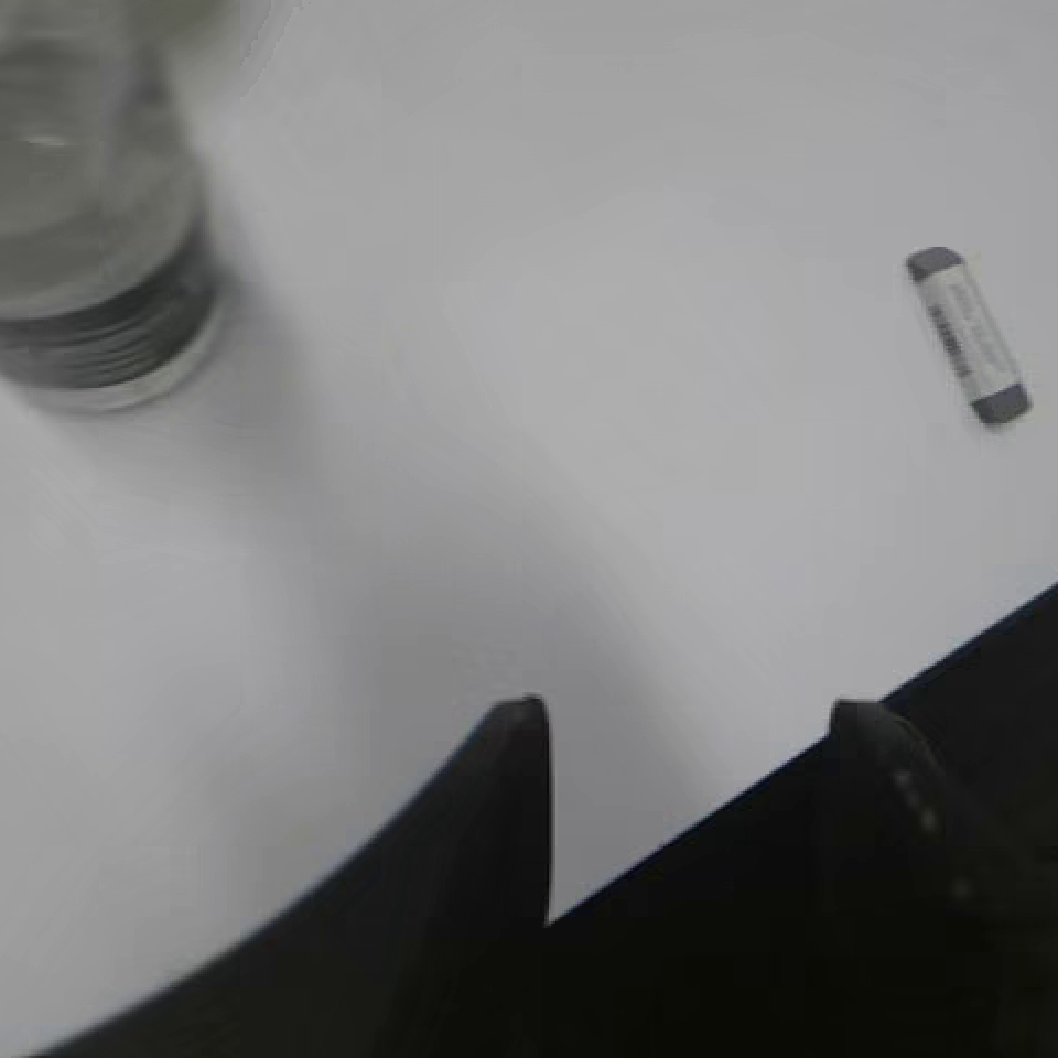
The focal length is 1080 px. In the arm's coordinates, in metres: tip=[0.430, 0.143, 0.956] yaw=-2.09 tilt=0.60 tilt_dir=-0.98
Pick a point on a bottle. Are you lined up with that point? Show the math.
Bottle: at (87, 281)
Going straight down, the gripper lands at: (478, 708)
Offset right in the picture ≈ -0.088 m
Offset up in the picture ≈ 0.085 m
Picture right, in the arm's axes = (cos(yaw), sin(yaw)) = (cos(-2.09), sin(-2.09)) = (-0.496, -0.868)
Picture up, in the arm's axes = (-sin(yaw), cos(yaw)) = (0.868, -0.496)
Move = offset right × picture right + offset up × picture up = -0.088 × (-0.496, -0.868) + 0.085 × (0.868, -0.496) = (0.117, 0.034) m
New position = tip + move = (0.430, 0.143) + (0.117, 0.034) = (0.547, 0.177) m
Distance to move = √(0.117² + 0.034²) = 0.122 m
Lined up (within 0.02 m)? 0.122 ≥ 0.02, so no
